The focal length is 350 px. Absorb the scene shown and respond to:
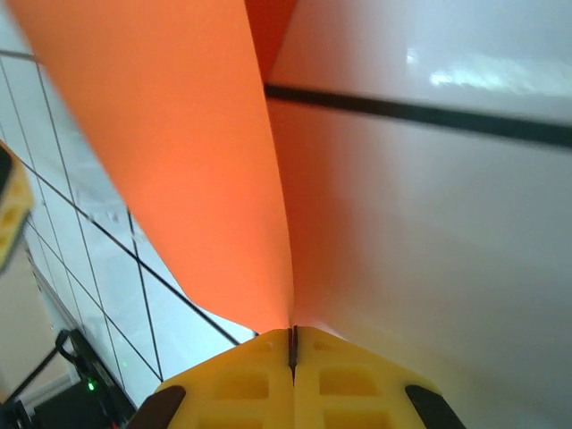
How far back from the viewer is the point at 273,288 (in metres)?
0.11

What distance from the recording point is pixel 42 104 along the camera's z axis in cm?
23.6

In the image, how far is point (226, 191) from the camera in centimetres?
10.2

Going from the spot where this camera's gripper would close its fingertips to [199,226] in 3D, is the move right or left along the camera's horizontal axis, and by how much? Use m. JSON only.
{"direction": "left", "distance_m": 0.031}

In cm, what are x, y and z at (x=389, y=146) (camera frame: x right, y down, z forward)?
(2.1, -1.5, 7.1)

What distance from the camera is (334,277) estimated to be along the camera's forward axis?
0.307 feet

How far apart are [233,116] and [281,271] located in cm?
4.4

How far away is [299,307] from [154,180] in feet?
0.21

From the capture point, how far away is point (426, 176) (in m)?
0.07

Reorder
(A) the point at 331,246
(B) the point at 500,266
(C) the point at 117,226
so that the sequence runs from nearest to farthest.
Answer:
1. (B) the point at 500,266
2. (A) the point at 331,246
3. (C) the point at 117,226

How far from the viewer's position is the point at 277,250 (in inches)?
3.88

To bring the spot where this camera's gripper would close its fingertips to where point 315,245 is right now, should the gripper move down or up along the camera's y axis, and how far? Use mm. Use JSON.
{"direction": "up", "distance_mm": 27}

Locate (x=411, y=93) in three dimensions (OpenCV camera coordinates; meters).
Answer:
(0.023, -0.023, 0.064)

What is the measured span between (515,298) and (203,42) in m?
0.08

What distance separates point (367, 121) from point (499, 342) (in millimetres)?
50

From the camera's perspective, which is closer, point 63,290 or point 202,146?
point 202,146

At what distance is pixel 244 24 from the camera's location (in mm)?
73

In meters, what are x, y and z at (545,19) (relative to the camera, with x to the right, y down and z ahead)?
(0.036, -0.028, 0.049)

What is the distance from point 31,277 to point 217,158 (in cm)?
63.7

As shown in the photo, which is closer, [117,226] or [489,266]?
[489,266]

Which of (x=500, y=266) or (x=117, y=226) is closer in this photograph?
(x=500, y=266)

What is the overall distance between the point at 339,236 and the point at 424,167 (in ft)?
0.09

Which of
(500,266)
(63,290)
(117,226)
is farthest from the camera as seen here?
(63,290)

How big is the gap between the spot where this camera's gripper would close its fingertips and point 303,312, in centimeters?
1.6

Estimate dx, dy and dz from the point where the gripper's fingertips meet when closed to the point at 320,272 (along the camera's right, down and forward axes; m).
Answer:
(0.007, -0.020, 0.004)

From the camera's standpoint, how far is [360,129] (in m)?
0.07

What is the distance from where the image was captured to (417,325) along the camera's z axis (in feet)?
0.26
